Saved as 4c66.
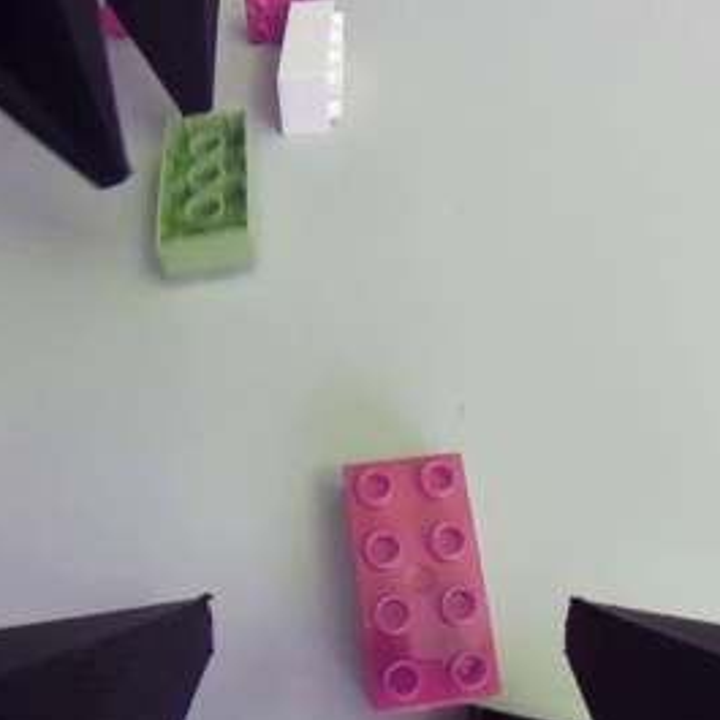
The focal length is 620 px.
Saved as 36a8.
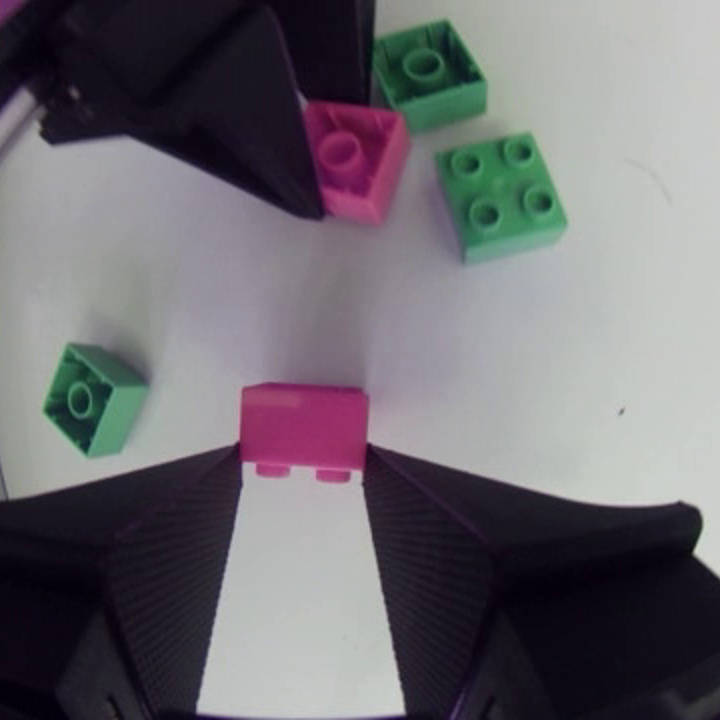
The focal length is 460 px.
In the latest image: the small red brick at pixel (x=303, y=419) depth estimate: 0.107m
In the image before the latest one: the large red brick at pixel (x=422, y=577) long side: 0.062m
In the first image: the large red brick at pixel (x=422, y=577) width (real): 0.031m
